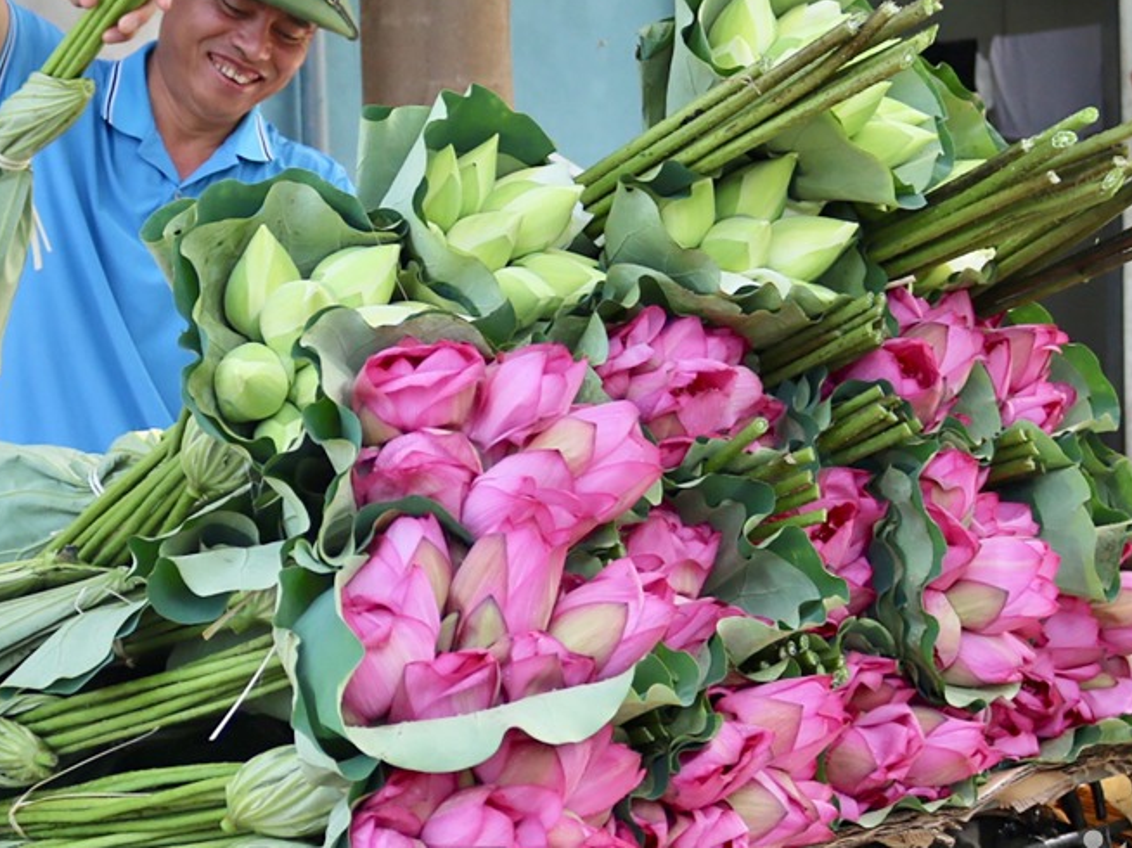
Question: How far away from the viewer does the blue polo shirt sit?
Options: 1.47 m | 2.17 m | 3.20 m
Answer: 3.20 m

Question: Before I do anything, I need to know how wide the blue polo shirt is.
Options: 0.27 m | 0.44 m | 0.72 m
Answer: 0.44 m

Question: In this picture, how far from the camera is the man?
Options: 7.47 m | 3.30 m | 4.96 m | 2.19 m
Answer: 3.30 m

